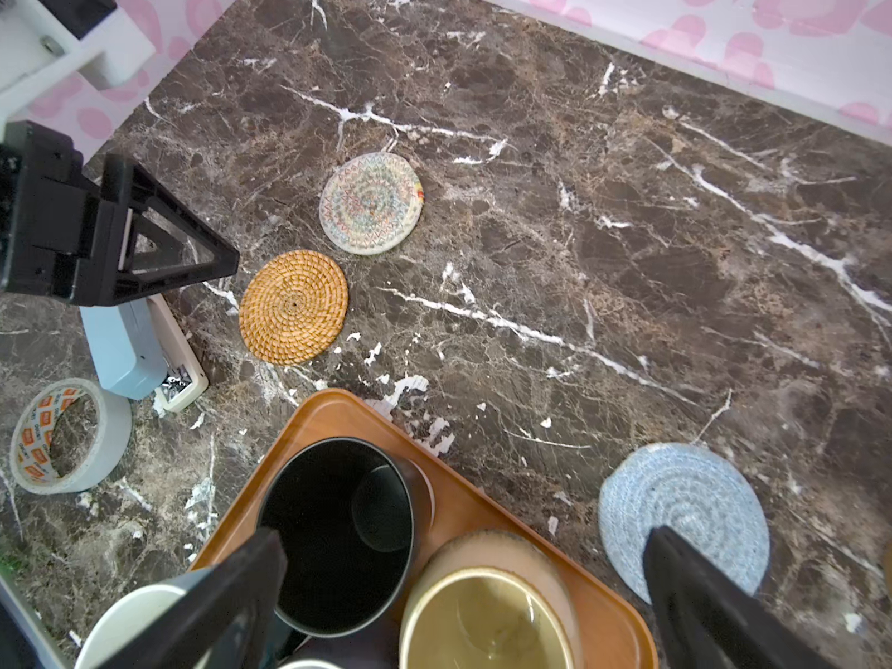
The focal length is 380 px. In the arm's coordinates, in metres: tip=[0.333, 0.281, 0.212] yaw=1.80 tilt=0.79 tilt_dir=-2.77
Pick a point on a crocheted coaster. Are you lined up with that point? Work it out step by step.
Crocheted coaster: at (294, 305)
Going straight down, the gripper lands at: (495, 492)
Gap right in the picture ~ -0.182 m
Gap up in the picture ~ 0.153 m
Picture right, in the arm's axes = (cos(yaw), sin(yaw)) = (cos(1.80), sin(1.80)) = (-0.227, 0.974)
Picture up, in the arm's axes = (-sin(yaw), cos(yaw)) = (-0.974, -0.227)
Move = gap right * picture right + gap up * picture up = -0.182 * (-0.227, 0.974) + 0.153 * (-0.974, -0.227) = (-0.108, -0.212) m
Target = tip + move = (0.333, 0.281) + (-0.108, -0.212) = (0.225, 0.069) m
Distance to move = sqrt((-0.108)**2 + (-0.212)**2) = 0.238 m
Lined up (within 0.02 m)? 0.238 >= 0.02, so no
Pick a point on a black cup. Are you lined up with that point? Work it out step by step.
Black cup: at (346, 503)
Going straight down, the gripper lands at: (495, 492)
Gap right in the picture ~ -0.110 m
Gap up in the picture ~ -0.006 m
Picture right, in the arm's axes = (cos(yaw), sin(yaw)) = (cos(1.80), sin(1.80)) = (-0.227, 0.974)
Picture up, in the arm's axes = (-sin(yaw), cos(yaw)) = (-0.974, -0.227)
Move = gap right * picture right + gap up * picture up = -0.110 * (-0.227, 0.974) + (-0.006) * (-0.974, -0.227) = (0.031, -0.106) m
Target = tip + move = (0.333, 0.281) + (0.031, -0.106) = (0.364, 0.175) m
Distance to move = sqrt(0.031**2 + (-0.106)**2) = 0.110 m
Lined up (within 0.02 m)? 0.110 >= 0.02, so no
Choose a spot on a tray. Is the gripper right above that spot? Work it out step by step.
Tray: at (335, 414)
Going straight down, the gripper lands at: (495, 492)
Gap right in the picture ~ -0.132 m
Gap up in the picture ~ 0.058 m
Picture right, in the arm's axes = (cos(yaw), sin(yaw)) = (cos(1.80), sin(1.80)) = (-0.227, 0.974)
Picture up, in the arm's axes = (-sin(yaw), cos(yaw)) = (-0.974, -0.227)
Move = gap right * picture right + gap up * picture up = -0.132 * (-0.227, 0.974) + 0.058 * (-0.974, -0.227) = (-0.027, -0.142) m
Target = tip + move = (0.333, 0.281) + (-0.027, -0.142) = (0.306, 0.139) m
Distance to move = sqrt((-0.027)**2 + (-0.142)**2) = 0.145 m
Lined up (within 0.02 m)? 0.145 >= 0.02, so no
